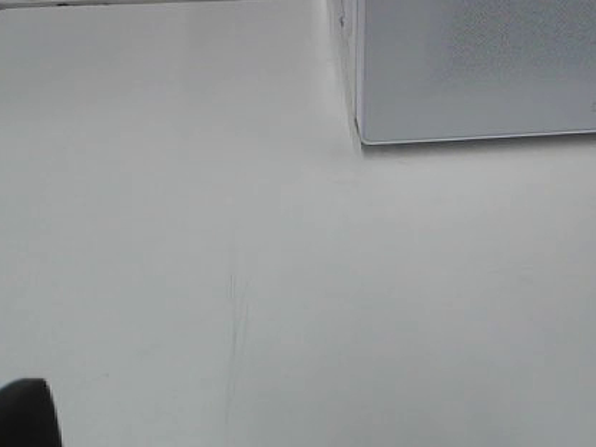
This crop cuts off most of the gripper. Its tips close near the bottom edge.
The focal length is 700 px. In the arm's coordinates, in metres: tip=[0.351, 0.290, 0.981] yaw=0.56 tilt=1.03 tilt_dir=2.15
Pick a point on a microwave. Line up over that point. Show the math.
Microwave: pixel (479, 35)
Where the gripper would land: below the picture
Offset right in the picture ≈ 0.089 m
Offset up in the picture ≈ 0.360 m
Picture right, in the arm's axes = (cos(yaw), sin(yaw)) = (cos(0.56), sin(0.56)) = (0.847, 0.531)
Picture up, in the arm's axes = (-sin(yaw), cos(yaw)) = (-0.531, 0.847)
Move = offset right × picture right + offset up × picture up = 0.089 × (0.847, 0.531) + 0.360 × (-0.531, 0.847) = (-0.116, 0.352) m
Target = tip + move = (0.351, 0.290) + (-0.116, 0.352) = (0.235, 0.642) m
Length of the move = √((-0.116)² + 0.352²) = 0.371 m
Lined up before moving (within 0.02 m)? 0.371 ≥ 0.02, so no
